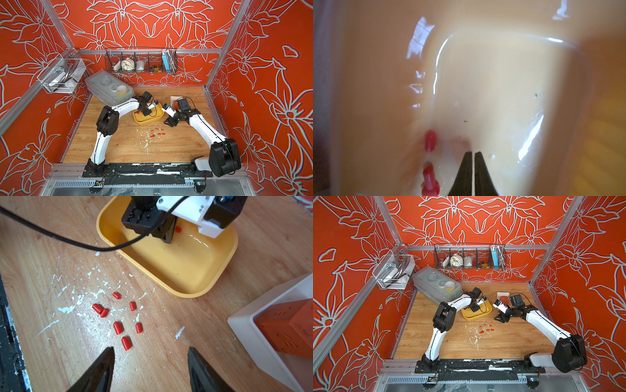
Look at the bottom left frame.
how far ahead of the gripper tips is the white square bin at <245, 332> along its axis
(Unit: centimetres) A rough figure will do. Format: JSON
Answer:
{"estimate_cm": 7}
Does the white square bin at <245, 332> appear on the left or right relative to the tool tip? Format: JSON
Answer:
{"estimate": "right"}
